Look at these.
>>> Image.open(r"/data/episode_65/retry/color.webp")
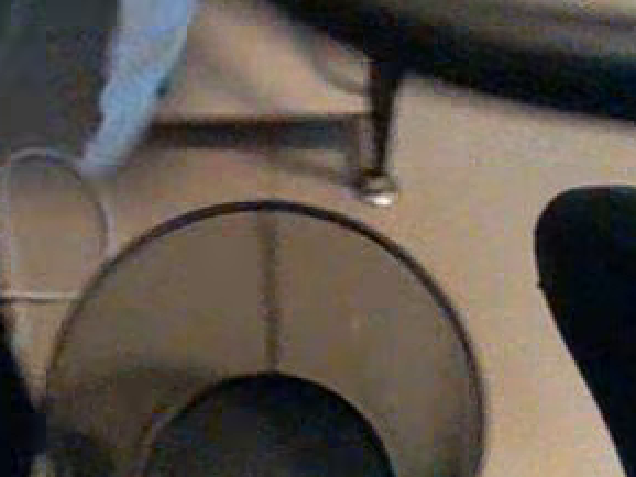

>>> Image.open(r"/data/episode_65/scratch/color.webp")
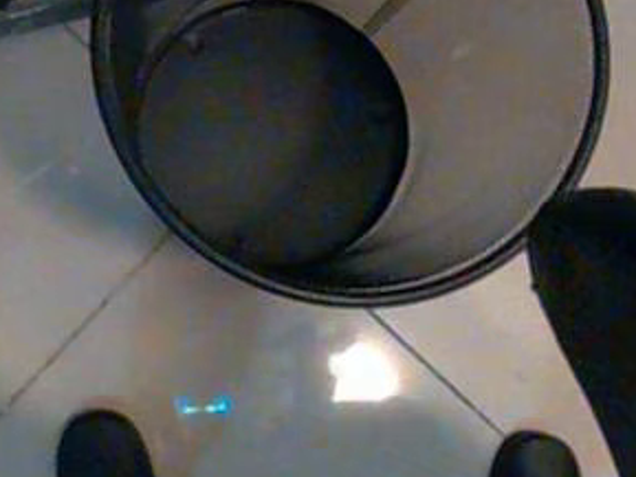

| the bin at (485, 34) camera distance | 0.557 m. |
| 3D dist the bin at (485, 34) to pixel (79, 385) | 0.381 m. |
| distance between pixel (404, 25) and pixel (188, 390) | 0.313 m. |
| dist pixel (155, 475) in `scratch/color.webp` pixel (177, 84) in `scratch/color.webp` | 0.296 m. |
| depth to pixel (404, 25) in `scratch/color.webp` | 0.642 m. |
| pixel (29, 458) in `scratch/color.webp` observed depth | 0.648 m. |
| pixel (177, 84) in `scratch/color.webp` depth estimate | 0.682 m. |
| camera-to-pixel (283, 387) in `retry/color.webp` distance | 0.768 m. |
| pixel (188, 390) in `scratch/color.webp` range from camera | 0.674 m. |
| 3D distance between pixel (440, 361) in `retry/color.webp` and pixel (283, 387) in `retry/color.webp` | 0.223 m. |
